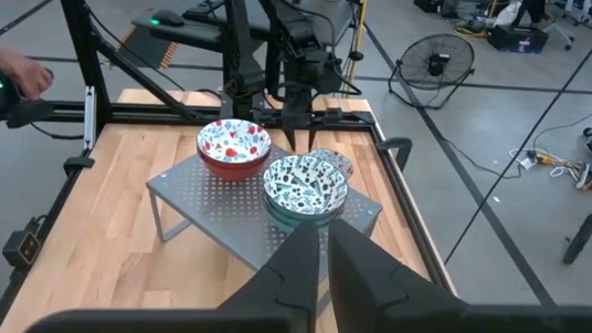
Question: How far is it from the red-patterned bowl @ (234, 146) over to pixel (550, 208)? (Unit: cm) A rough figure will do.
Answer: approx. 225 cm

Question: Estimate the distance that separates the teal-patterned bowl @ (305, 184) and pixel (497, 49). (Unit: cm) A rough figure will do.
Answer: approx. 451 cm

Question: Compute the depth of pixel (497, 49) in camera coordinates. (Unit: cm) A rough figure will do.
Answer: approx. 413 cm

Question: Work out which of the red-patterned bowl @ (234, 146) and pixel (550, 208) is closer to the camera.
Answer: the red-patterned bowl @ (234, 146)

